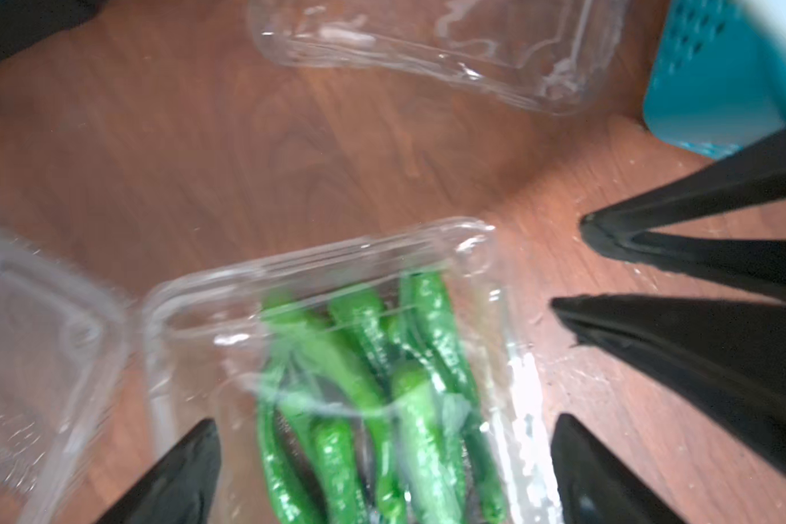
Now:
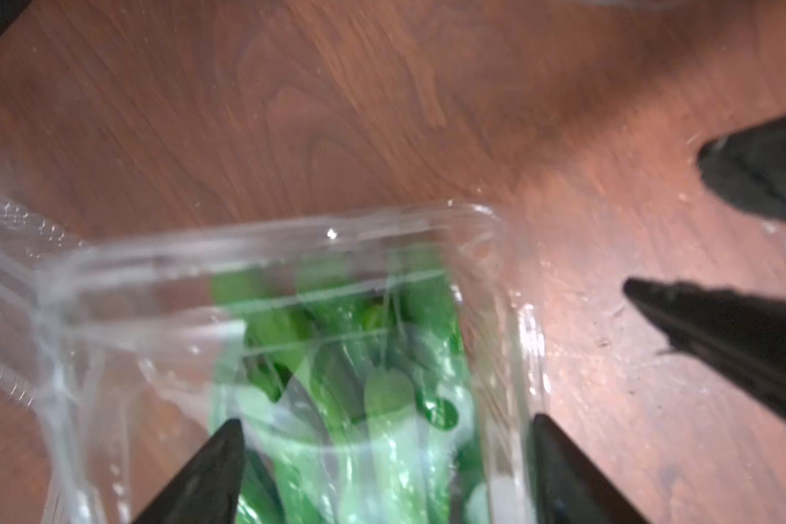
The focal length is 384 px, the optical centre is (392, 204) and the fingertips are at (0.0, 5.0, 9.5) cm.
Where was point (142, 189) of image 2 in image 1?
[139, 213]
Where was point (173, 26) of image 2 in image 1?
[195, 78]
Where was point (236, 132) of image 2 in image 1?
[244, 170]
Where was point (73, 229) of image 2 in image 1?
[51, 245]
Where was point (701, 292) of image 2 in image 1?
[592, 297]
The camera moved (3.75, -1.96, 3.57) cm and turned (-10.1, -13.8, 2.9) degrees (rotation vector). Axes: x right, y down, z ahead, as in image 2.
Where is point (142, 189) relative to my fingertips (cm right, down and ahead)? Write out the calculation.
Same point in image 1: (139, 213)
Lens distortion: small
With the camera's turn undone = (139, 213) rotated by (10.1, 13.8, -2.9) degrees = (253, 157)
Parallax in x = 253 - 142 = 111 px
Pixels from centre = 253 - 392 = -139 px
Depth = (focal length * move right - pixels from centre * move ahead) / parallax = (384 * 3.75 - (-139) * 3.57) / 111 = (1440 - (-496.23)) / 111 = 1936.23 / 111 = 17.4 cm
Right of the camera = (x - centre x) * depth / focal length = (142 - 392) * 17.4 / 384 = -11.3 cm
Down from the camera = (y - centre y) * depth / focal length = (189 - 204) * 17.4 / 384 = -0.7 cm
Offset = (right, down, depth) - fingertips = (-11.3, -0.7, 17.4) - (0.0, 5.0, 9.5) = (-11.3, -5.7, 7.9) cm
Between the fingers? no
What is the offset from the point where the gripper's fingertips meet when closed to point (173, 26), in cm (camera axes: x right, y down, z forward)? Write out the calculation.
Same point in image 1: (195, 78)
Lens distortion: small
With the camera's turn undone = (195, 78) rotated by (10.1, 13.8, -2.9) degrees = (284, 21)
Parallax in x = 284 - 173 = 111 px
Pixels from centre = 284 - 392 = -108 px
Depth = (focal length * move right - pixels from centre * move ahead) / parallax = (384 * 3.75 - (-108) * 3.57) / 111 = (1440 - (-385.56)) / 111 = 1825.56 / 111 = 16.4 cm
Right of the camera: about -9.3 cm
Down from the camera: about -7.2 cm
Offset = (right, down, depth) - fingertips = (-9.3, -7.2, 16.4) - (0.0, 5.0, 9.5) = (-9.3, -12.2, 6.9) cm
Between the fingers? no
